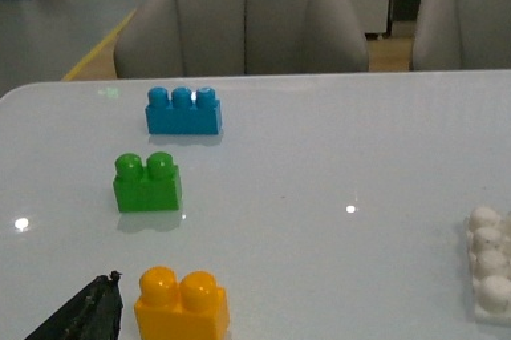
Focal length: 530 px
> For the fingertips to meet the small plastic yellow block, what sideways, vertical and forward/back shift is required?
72 mm left; 223 mm down; 198 mm forward.
